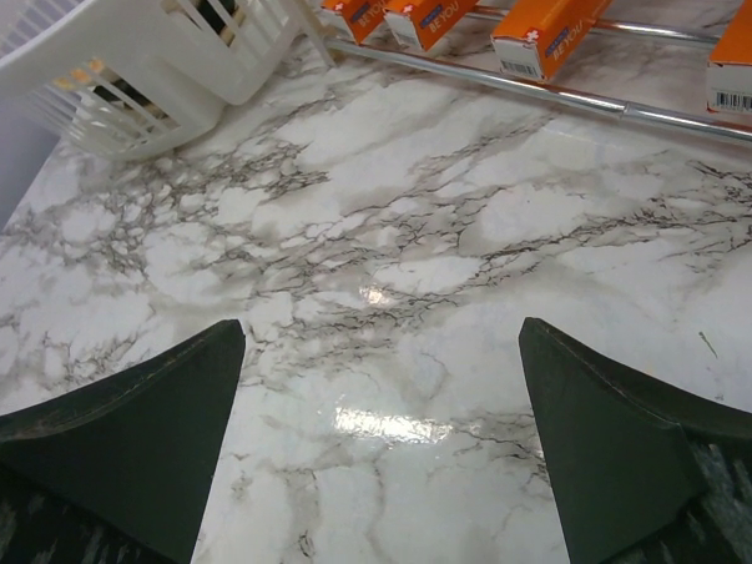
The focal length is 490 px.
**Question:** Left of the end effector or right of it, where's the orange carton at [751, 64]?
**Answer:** right

